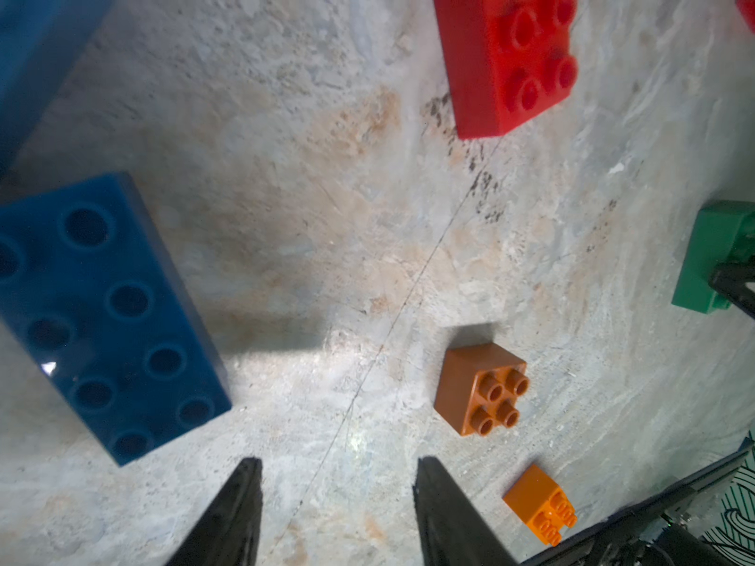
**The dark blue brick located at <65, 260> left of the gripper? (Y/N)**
Y

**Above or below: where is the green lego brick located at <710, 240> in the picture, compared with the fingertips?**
above

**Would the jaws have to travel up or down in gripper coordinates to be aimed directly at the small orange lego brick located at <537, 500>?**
down

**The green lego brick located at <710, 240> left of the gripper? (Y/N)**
N

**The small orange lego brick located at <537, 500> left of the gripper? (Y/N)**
N

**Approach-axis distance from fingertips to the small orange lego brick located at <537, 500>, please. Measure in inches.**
2.4

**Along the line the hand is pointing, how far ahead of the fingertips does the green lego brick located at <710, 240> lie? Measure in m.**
0.132

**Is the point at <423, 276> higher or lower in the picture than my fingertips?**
higher

